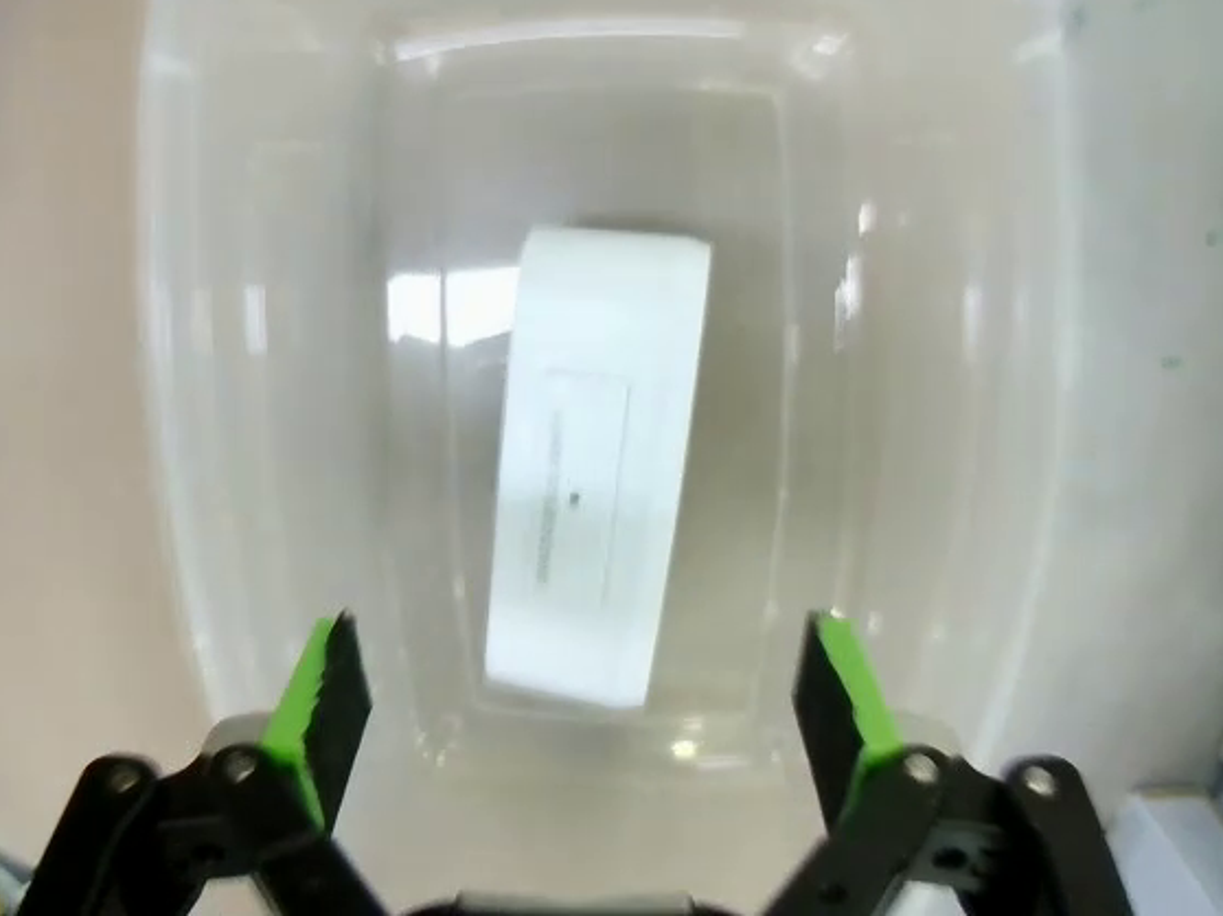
Determine the physical width of the unwrapped clock.
Answer: Close to 1.9 inches.
Say the depth of the unwrapped clock.
Answer: That's 8.0 inches.
